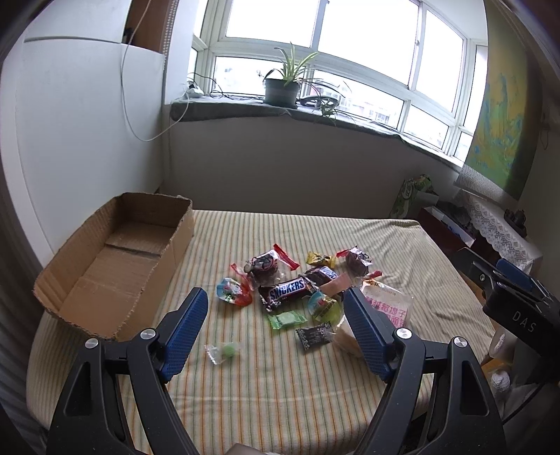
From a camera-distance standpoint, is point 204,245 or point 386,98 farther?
point 386,98

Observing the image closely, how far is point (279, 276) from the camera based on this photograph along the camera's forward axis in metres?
0.312

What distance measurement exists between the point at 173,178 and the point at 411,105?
187.7 cm

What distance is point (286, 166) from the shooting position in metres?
0.816

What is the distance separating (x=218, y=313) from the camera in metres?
0.251

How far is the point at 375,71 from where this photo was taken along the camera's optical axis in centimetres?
117.3

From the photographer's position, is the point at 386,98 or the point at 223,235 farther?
the point at 386,98

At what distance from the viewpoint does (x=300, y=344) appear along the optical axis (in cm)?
23.4

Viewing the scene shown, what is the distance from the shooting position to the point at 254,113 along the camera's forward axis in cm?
68.4

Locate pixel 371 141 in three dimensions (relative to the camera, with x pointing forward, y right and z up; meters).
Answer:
(0.784, 0.401, 0.385)

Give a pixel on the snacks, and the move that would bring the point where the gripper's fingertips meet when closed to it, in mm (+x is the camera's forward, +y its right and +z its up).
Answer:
[298, 291], offset (149, 30, -42)

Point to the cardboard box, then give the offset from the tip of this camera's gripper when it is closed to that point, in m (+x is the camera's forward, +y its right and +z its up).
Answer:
(105, 266), offset (0.129, -0.269, -0.018)

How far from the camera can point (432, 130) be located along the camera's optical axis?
4.842 feet

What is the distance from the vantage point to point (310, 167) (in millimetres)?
826

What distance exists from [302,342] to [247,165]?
700mm

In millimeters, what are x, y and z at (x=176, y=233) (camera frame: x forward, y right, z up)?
(269, -134, 0)

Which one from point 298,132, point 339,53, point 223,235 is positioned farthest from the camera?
point 339,53

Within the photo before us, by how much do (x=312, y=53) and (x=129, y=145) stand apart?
1339mm

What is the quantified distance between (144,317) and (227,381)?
112 mm
